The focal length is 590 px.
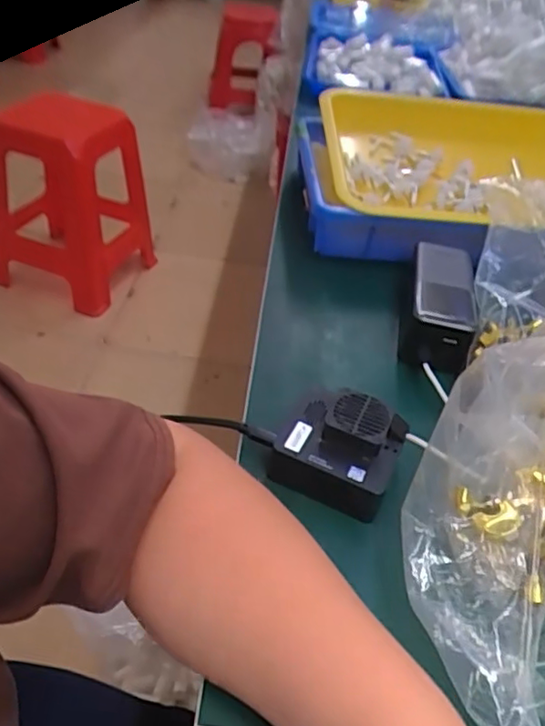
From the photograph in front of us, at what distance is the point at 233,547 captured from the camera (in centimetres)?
27.9

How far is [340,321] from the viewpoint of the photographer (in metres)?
0.55

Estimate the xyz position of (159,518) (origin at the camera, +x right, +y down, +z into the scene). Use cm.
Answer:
(-5.7, 7.8, 29.0)

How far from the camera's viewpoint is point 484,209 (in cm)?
60.7

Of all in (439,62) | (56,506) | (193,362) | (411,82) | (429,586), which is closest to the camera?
(56,506)

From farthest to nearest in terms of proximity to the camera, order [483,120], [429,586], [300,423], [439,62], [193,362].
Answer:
[193,362] → [439,62] → [483,120] → [300,423] → [429,586]

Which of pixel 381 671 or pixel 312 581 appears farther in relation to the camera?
pixel 312 581

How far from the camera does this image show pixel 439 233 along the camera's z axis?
58.0 centimetres

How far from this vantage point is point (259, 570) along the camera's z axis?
271mm

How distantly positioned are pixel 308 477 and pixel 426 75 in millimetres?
862

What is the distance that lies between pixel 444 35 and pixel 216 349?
882mm

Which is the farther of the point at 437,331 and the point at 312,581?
the point at 437,331

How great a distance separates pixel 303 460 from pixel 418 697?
0.561 ft

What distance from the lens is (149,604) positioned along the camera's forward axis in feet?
0.91

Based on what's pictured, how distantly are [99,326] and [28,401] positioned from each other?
1450 millimetres

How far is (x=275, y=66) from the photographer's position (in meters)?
2.35

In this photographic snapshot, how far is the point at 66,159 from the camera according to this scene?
140.4cm

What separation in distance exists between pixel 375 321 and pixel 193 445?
27.9cm

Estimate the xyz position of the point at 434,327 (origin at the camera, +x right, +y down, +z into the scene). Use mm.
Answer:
(132, -29, 482)

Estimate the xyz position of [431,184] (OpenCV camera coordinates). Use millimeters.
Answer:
(172, -194, 643)

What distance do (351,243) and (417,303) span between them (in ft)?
0.45

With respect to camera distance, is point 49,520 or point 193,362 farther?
point 193,362

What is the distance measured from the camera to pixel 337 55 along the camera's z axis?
112.9cm
